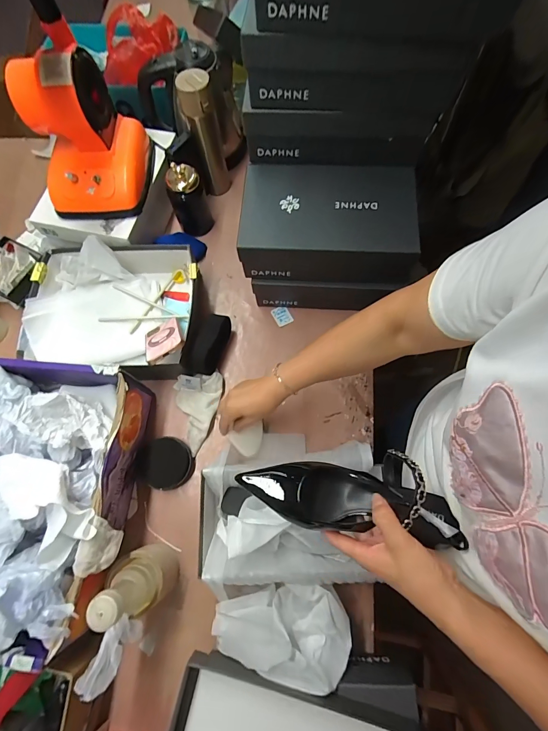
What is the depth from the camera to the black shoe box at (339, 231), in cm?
61.4
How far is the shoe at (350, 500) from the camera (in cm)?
39.4
